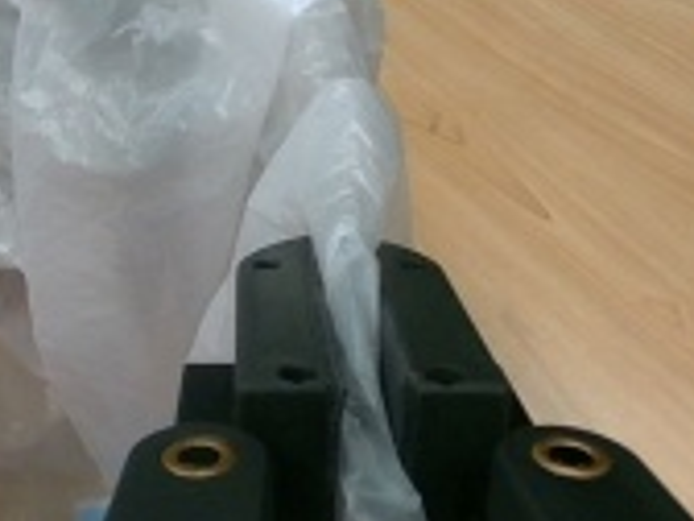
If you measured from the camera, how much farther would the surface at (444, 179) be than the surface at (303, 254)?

0.385 m

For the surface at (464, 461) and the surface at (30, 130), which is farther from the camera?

the surface at (30, 130)

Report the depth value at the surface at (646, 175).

0.475 m

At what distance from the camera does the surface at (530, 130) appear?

0.508 m

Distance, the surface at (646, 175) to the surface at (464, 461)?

0.424 m

